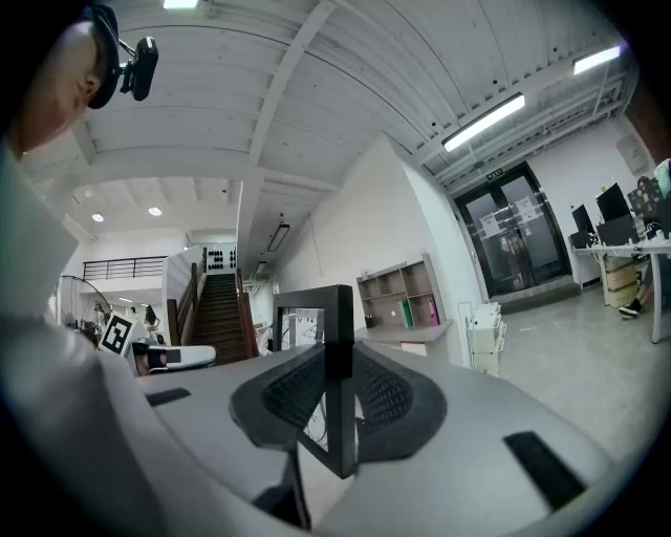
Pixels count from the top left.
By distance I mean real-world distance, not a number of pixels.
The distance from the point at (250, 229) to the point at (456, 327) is 3.26 metres.
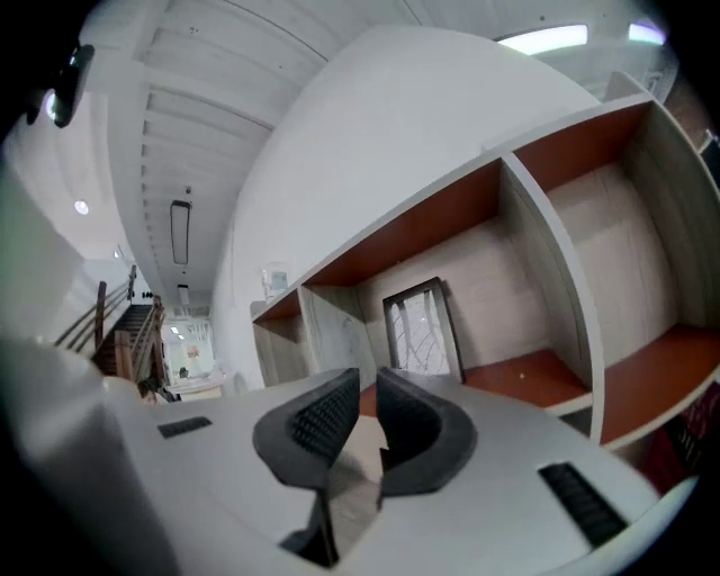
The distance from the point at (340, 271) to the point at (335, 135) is 0.50 metres.
